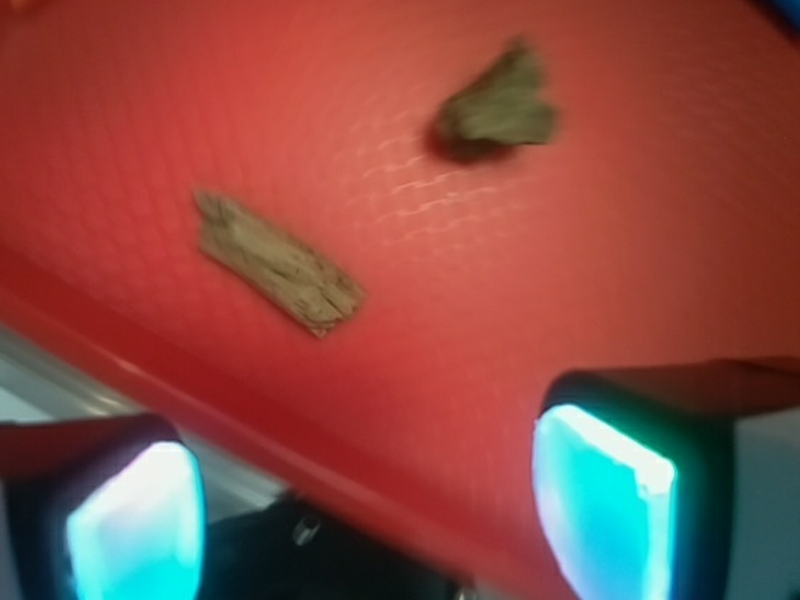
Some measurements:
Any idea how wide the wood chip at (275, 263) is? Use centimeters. 2.4 centimeters
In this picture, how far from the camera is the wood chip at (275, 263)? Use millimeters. 181 millimeters
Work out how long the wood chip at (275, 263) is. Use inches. 2.9 inches
